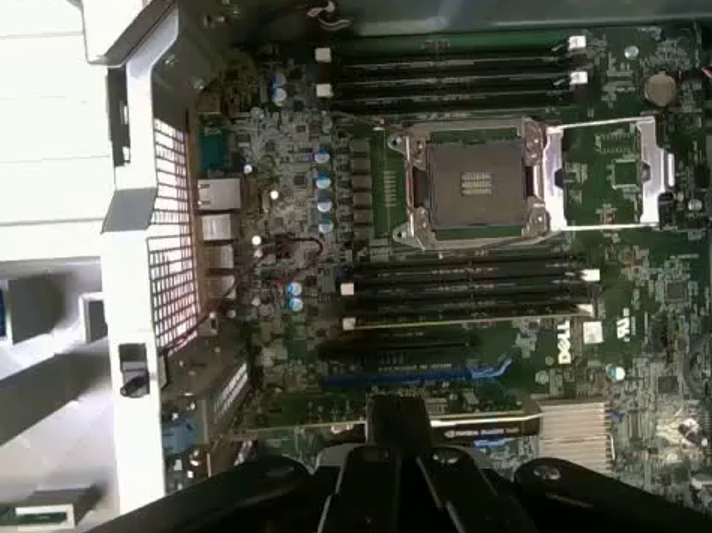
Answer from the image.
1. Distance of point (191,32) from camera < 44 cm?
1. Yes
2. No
1
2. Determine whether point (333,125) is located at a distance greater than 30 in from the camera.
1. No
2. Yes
1
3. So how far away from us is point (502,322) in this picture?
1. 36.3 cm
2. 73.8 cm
1
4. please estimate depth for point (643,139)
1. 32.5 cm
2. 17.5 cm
1
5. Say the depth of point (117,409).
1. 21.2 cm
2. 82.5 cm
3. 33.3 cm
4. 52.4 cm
1
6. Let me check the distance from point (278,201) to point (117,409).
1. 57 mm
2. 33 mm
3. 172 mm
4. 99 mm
3
